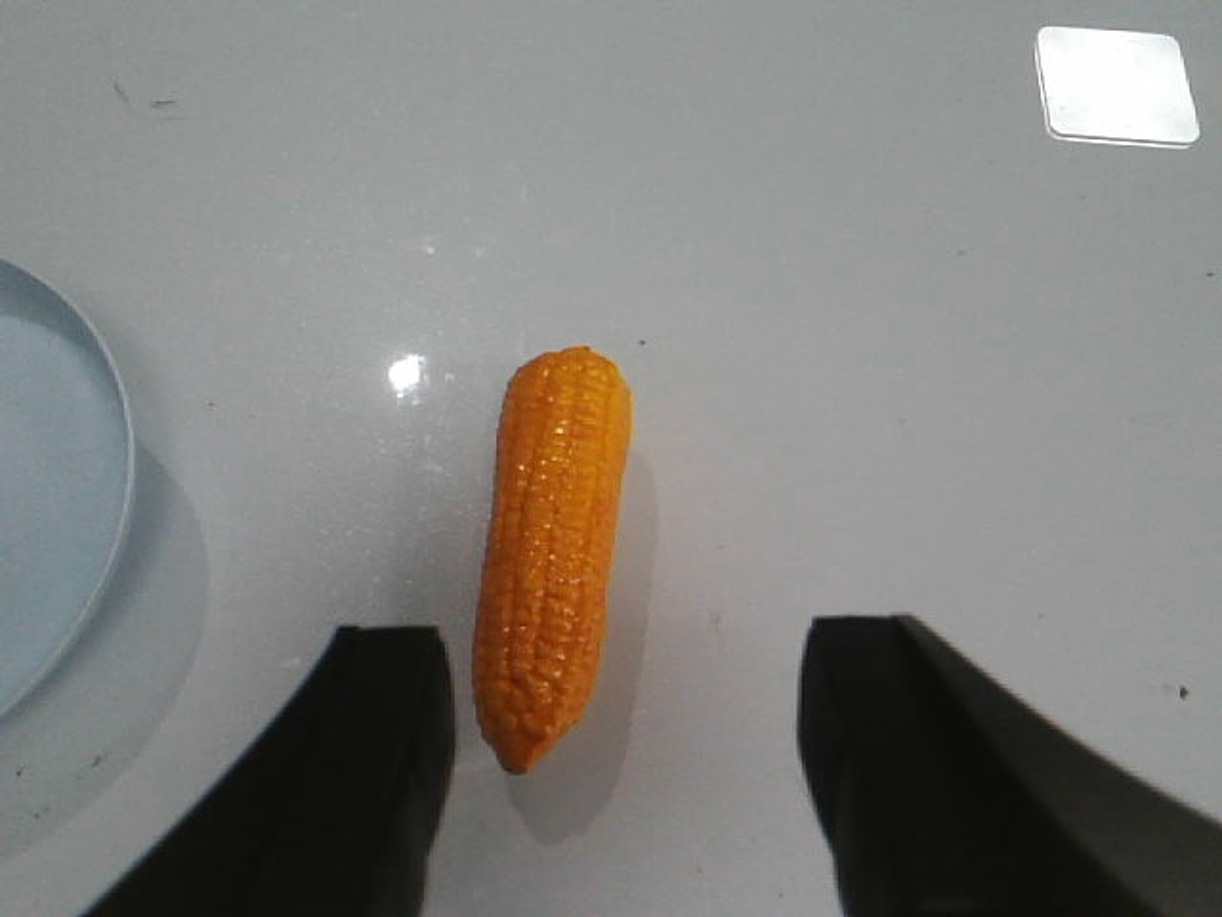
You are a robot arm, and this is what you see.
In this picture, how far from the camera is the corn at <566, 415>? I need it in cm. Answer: 30.0
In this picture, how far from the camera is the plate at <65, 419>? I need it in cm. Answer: 34.8
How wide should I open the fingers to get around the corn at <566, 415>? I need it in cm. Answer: 3.9
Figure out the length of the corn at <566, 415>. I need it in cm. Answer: 13.4
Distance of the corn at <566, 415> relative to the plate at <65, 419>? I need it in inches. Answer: 7.5
